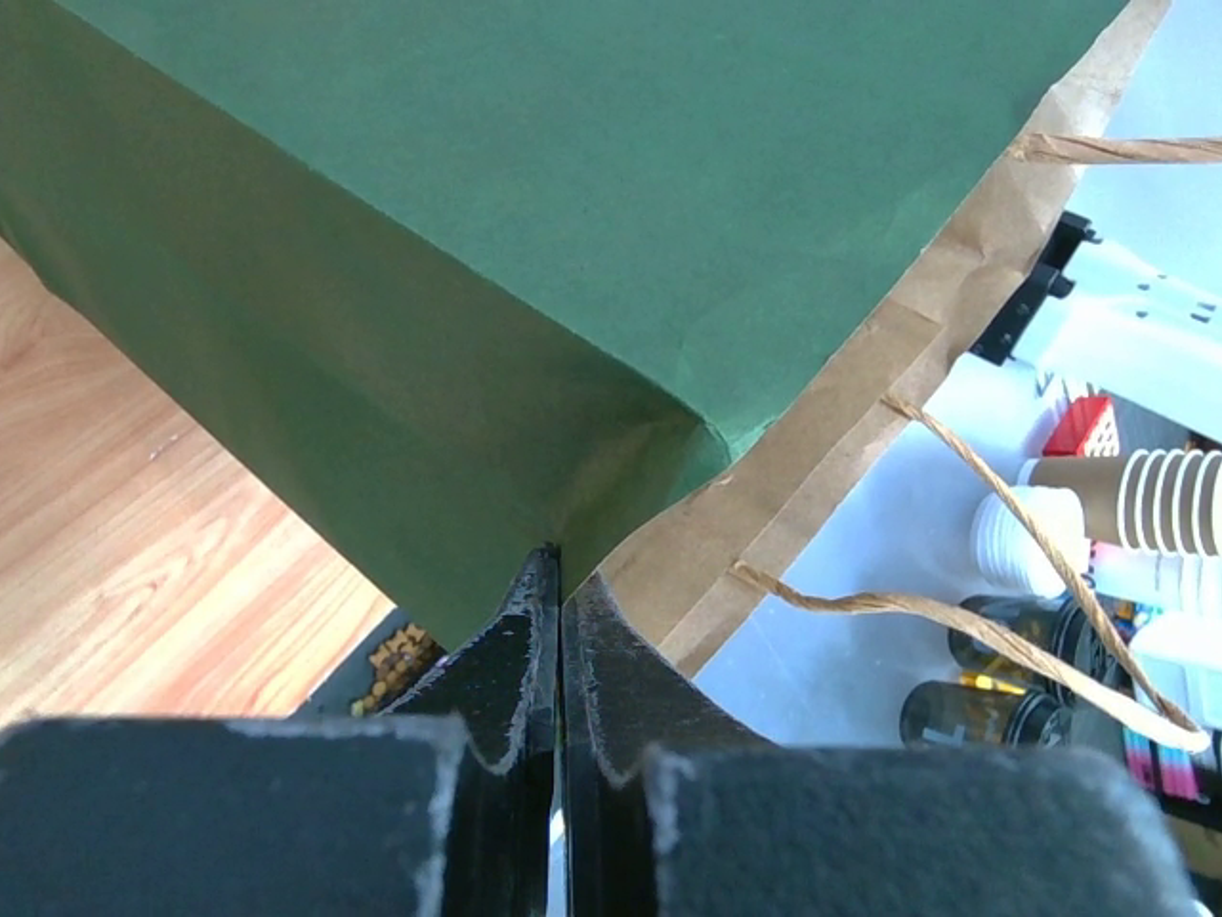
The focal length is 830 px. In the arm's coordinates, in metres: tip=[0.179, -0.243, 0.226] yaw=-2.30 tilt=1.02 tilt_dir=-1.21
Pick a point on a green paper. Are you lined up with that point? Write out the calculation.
Green paper: at (484, 243)
Where the gripper would land if lowered straight down: (222, 492)
Gap right in the picture ≈ -0.031 m, after correcting for the viewing angle (in raw pixels, the point is right of the landing spot)
Gap up in the picture ≈ 0.049 m
Picture right, in the arm's axes = (cos(yaw), sin(yaw)) = (cos(-2.30), sin(-2.30)) = (-0.666, -0.746)
Picture up, in the arm's axes = (-sin(yaw), cos(yaw)) = (0.746, -0.666)
Move = gap right × picture right + gap up × picture up = -0.031 × (-0.666, -0.746) + 0.049 × (0.746, -0.666) = (0.057, -0.010) m
Target = tip + move = (0.179, -0.243) + (0.057, -0.010) = (0.236, -0.253) m
Distance to move = √(0.057² + (-0.010)²) = 0.058 m
Lined up (within 0.02 m)? 0.058 ≥ 0.02, so no
